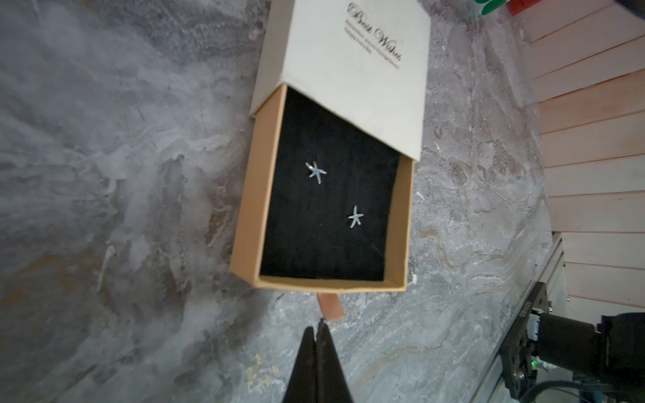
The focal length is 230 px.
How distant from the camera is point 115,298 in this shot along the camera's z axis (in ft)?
0.262

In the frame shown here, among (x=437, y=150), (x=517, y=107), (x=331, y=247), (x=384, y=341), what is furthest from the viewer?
(x=517, y=107)

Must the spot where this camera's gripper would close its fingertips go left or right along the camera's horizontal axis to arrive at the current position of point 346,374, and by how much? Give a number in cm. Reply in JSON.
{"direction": "right", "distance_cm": 1.8}

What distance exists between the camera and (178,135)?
0.304 ft

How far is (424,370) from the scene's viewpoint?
187mm

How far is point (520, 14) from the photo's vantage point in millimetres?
385

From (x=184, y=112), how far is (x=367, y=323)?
152 mm

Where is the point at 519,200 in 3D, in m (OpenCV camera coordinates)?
(0.311, -0.008, 0.345)

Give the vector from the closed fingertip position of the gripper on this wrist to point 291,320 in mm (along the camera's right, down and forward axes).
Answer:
(-13, 5, 23)

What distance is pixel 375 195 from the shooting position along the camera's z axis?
131 mm

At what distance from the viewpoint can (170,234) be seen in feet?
0.295

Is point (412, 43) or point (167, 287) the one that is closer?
point (167, 287)

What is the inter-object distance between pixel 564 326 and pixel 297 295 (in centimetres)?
40.0

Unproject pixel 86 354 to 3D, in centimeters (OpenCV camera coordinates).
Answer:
(-7.7, 4.7, 7.5)

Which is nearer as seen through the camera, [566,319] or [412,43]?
[412,43]

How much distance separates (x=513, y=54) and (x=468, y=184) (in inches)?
10.70

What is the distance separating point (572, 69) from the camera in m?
0.438

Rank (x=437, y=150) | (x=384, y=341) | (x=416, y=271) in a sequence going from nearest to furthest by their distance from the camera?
(x=384, y=341) → (x=416, y=271) → (x=437, y=150)

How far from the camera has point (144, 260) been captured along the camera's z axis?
8.5 centimetres

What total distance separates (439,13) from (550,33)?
17.18 inches

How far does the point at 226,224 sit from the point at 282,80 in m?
0.061

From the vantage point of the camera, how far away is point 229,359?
10.0cm

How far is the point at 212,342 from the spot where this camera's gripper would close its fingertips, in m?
0.045

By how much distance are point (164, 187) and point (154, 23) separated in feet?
0.201

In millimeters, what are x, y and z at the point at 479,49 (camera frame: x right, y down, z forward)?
(199, -179, 276)

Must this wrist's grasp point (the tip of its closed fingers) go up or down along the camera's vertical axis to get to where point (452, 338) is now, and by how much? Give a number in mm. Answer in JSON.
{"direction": "down", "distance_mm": 67}

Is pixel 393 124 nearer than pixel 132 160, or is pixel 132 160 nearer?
pixel 132 160
